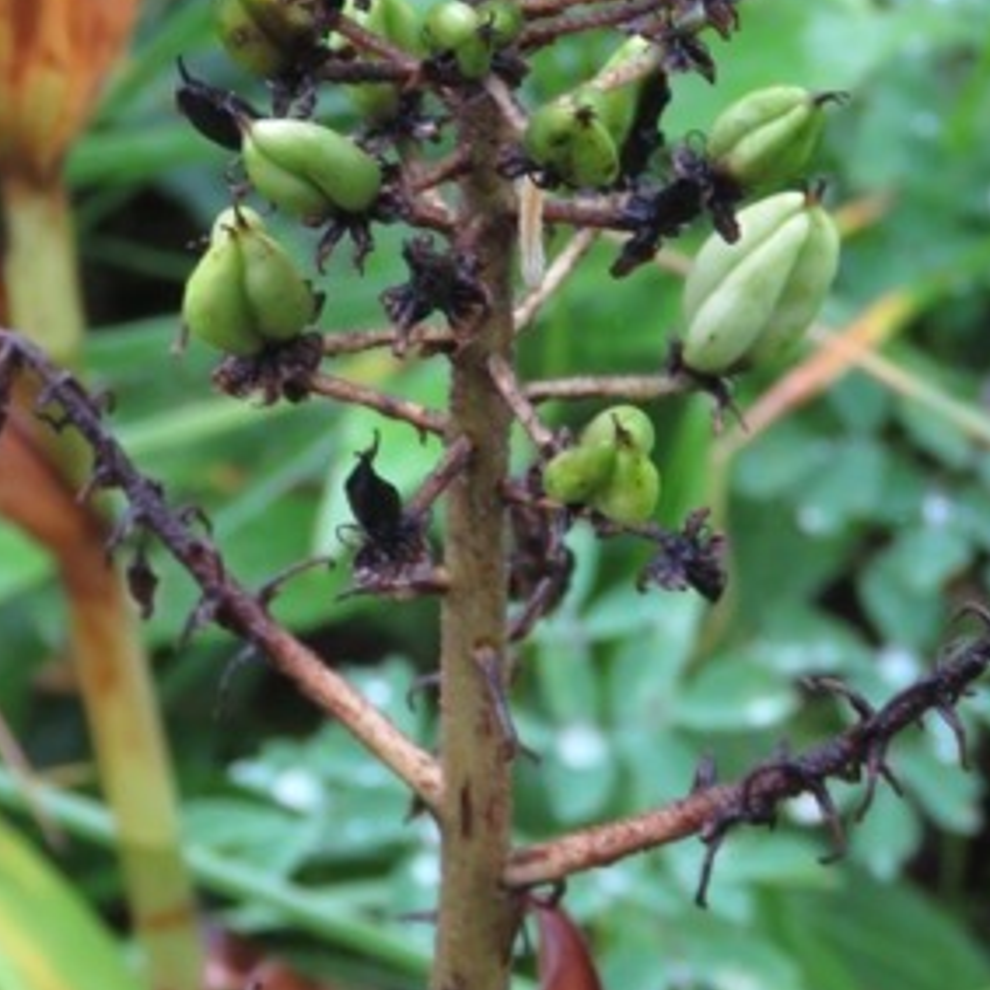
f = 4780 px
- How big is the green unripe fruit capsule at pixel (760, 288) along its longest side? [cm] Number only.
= 1.7
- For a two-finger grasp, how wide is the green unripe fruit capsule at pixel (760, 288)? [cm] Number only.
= 1.1
